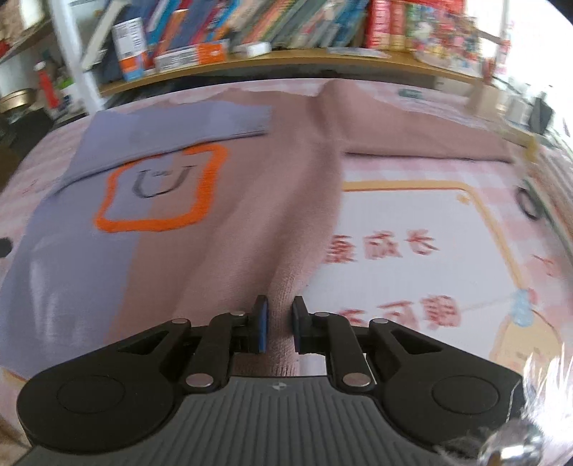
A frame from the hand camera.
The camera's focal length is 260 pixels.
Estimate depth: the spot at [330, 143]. 27.6 centimeters.
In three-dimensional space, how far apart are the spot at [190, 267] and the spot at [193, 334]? 11.6 centimeters.
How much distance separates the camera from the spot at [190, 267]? 19.2 centimeters.
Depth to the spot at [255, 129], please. 30.2 centimeters.
